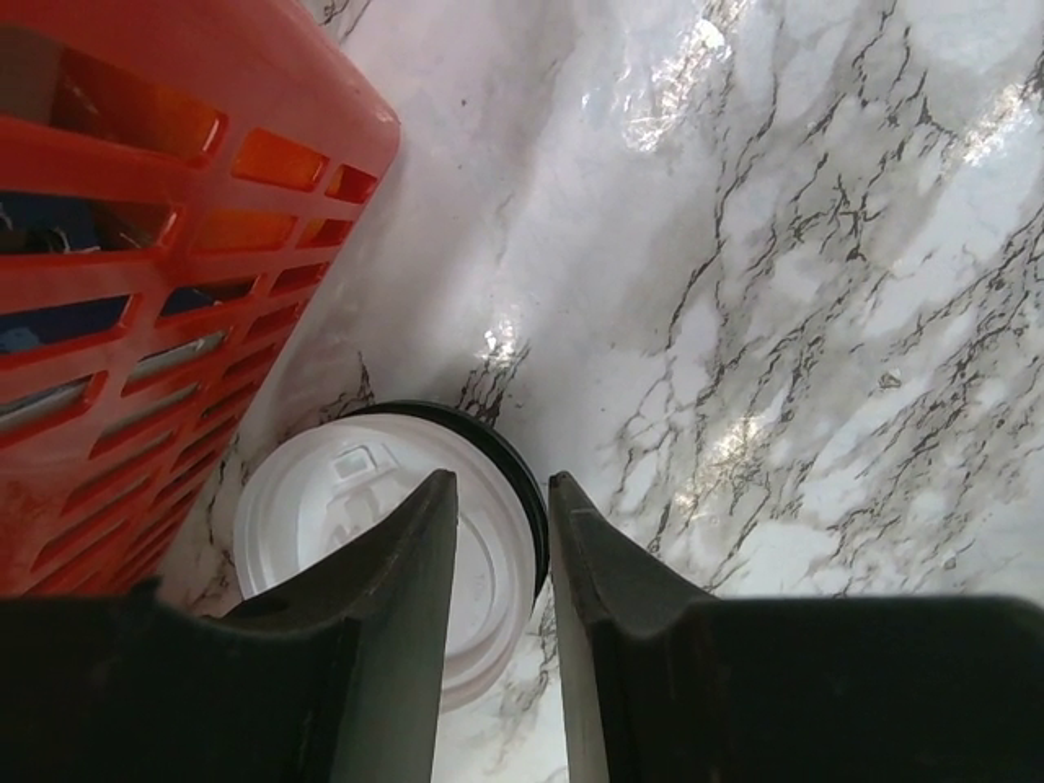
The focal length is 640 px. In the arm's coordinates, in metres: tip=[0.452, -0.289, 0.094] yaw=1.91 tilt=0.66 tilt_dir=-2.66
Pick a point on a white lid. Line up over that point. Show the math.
White lid: at (335, 480)
Going straight down, the gripper lands at: (531, 408)
Offset right in the image ≈ -0.055 m
Offset up in the image ≈ -0.014 m
Image right, in the arm's axes = (cos(yaw), sin(yaw)) = (cos(1.91), sin(1.91)) = (-0.333, 0.943)
Image up, in the arm's axes = (-sin(yaw), cos(yaw)) = (-0.943, -0.333)
Move = offset right · image right + offset up · image up = -0.055 · (-0.333, 0.943) + (-0.014) · (-0.943, -0.333) = (0.032, -0.047) m
Target = tip + move = (0.452, -0.289) + (0.032, -0.047) = (0.484, -0.336) m
Length of the move = √(0.032² + (-0.047)²) = 0.057 m
Lined up before moving (within 0.02 m)? 0.057 ≥ 0.02, so no
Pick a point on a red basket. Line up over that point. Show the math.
Red basket: at (222, 142)
Going straight down, the gripper lands at: (531, 408)
Offset right in the image ≈ -0.032 m
Offset up in the image ≈ 0.068 m
Image right, in the arm's axes = (cos(yaw), sin(yaw)) = (cos(1.91), sin(1.91)) = (-0.333, 0.943)
Image up, in the arm's axes = (-sin(yaw), cos(yaw)) = (-0.943, -0.333)
Move = offset right · image right + offset up · image up = -0.032 · (-0.333, 0.943) + 0.068 · (-0.943, -0.333) = (-0.053, -0.053) m
Target = tip + move = (0.452, -0.289) + (-0.053, -0.053) = (0.399, -0.342) m
Length of the move = √((-0.053)² + (-0.053)²) = 0.075 m
Lined up before moving (within 0.02 m)? 0.075 ≥ 0.02, so no
